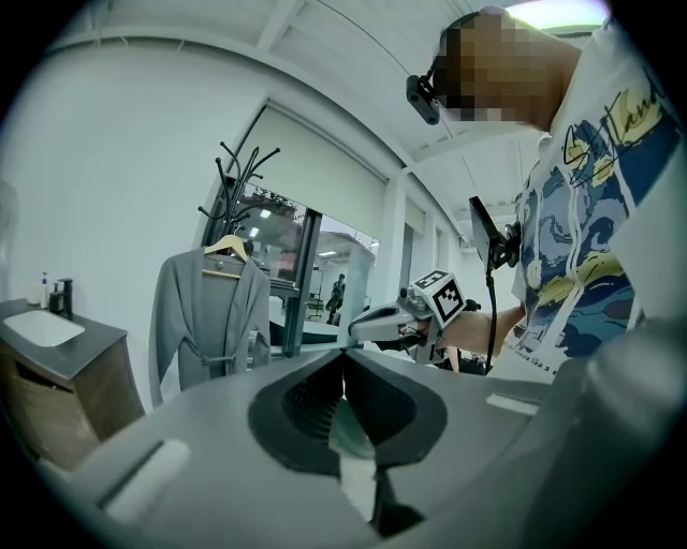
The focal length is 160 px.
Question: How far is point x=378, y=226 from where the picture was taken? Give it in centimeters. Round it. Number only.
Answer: 161

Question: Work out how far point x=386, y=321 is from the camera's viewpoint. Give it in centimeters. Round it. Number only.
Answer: 25

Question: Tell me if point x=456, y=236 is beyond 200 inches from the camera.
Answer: No.

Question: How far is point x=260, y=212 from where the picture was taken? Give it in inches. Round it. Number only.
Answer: 41

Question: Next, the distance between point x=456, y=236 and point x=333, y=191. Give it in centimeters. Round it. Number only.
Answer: 269

